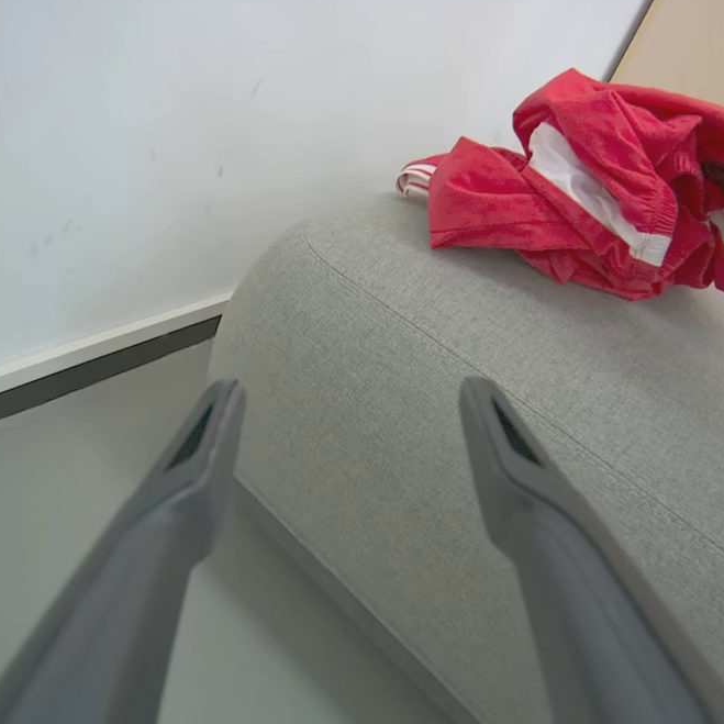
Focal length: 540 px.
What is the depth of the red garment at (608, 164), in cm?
37.2
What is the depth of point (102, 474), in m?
0.575
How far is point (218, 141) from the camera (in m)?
0.600
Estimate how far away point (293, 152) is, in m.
0.709
